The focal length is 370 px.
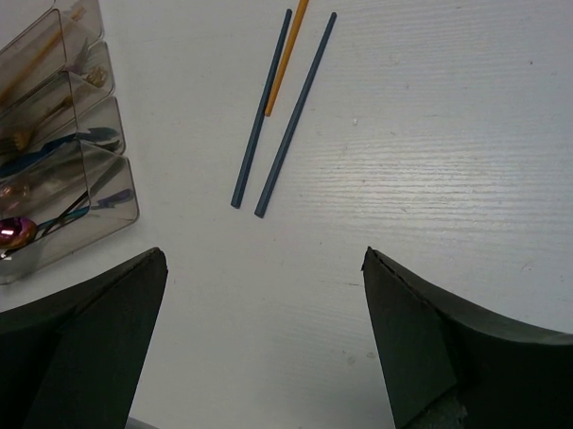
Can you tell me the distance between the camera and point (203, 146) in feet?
1.173

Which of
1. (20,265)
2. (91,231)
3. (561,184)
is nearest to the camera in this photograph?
(561,184)

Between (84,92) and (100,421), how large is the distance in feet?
1.209

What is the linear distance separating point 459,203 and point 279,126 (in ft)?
0.526

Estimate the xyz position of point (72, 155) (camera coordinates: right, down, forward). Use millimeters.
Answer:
(-221, -61, 375)

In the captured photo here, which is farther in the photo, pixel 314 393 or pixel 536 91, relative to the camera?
pixel 314 393

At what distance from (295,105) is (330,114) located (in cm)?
3.5

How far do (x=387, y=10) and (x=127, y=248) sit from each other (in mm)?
329

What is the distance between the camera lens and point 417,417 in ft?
0.305

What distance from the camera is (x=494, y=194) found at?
0.832 feet

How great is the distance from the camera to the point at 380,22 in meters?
0.303

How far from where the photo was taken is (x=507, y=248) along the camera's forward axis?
247 mm

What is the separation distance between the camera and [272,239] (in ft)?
1.035

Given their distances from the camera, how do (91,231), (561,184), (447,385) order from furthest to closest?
(91,231)
(561,184)
(447,385)

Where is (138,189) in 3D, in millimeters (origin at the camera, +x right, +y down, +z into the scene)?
(-155, -26, 385)

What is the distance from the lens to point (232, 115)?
34.9 cm

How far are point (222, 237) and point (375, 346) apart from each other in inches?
6.24

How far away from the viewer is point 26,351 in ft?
0.217

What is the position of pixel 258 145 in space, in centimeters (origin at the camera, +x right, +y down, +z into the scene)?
(-2.5, -6.3, 33.4)

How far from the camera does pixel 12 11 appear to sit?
45.2 centimetres

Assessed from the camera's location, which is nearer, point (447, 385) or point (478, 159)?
point (447, 385)

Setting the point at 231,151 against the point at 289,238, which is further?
the point at 231,151

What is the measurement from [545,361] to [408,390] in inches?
2.25
